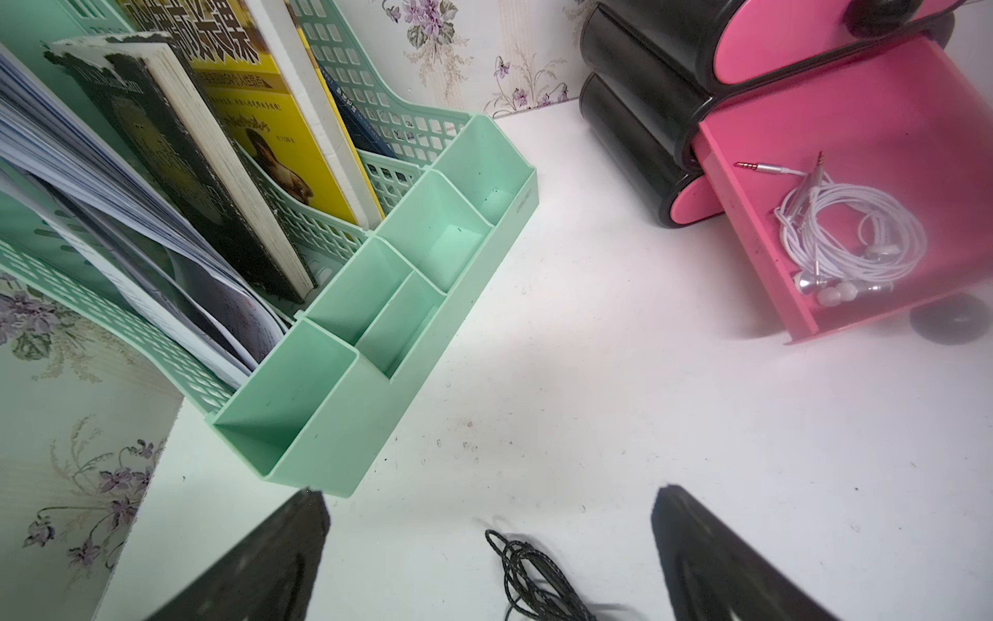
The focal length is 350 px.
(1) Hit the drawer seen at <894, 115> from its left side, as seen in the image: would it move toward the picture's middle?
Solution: no
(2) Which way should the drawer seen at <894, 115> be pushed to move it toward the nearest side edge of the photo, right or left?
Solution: right
